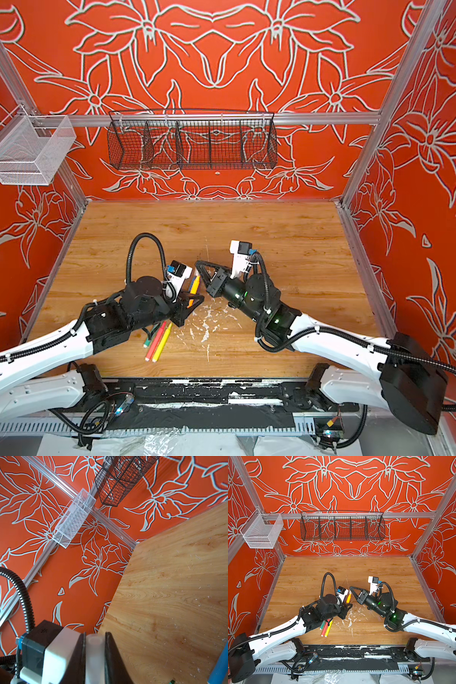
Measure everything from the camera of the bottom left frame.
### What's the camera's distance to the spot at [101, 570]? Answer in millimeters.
Around 761 millimeters.

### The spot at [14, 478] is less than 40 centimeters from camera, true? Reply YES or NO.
NO.

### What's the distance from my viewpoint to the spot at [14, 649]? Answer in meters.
Around 0.508 meters.

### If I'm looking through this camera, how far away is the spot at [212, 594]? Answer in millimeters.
Around 342 millimeters.

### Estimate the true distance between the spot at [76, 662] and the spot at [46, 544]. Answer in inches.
Around 26.5 inches.

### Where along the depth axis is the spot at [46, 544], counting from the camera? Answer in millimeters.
Around 622 millimeters.

